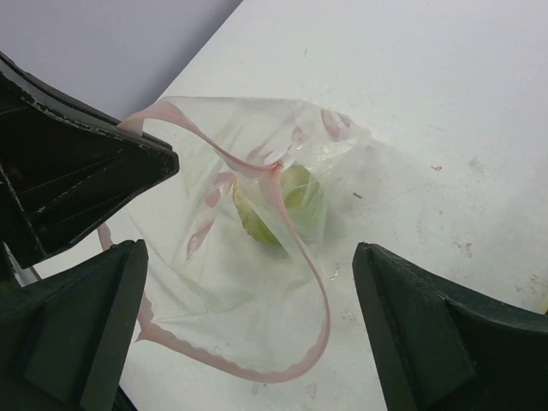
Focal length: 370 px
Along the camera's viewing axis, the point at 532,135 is forty-one centimetres out.
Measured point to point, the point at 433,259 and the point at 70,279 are thirty-six centimetres apart.
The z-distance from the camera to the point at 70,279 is ten centimetres.
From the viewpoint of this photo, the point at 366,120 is forty-eight centimetres away.
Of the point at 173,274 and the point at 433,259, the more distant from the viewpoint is the point at 173,274.
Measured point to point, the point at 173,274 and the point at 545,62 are fifty-one centimetres apart.
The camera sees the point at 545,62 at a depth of forty-four centimetres.
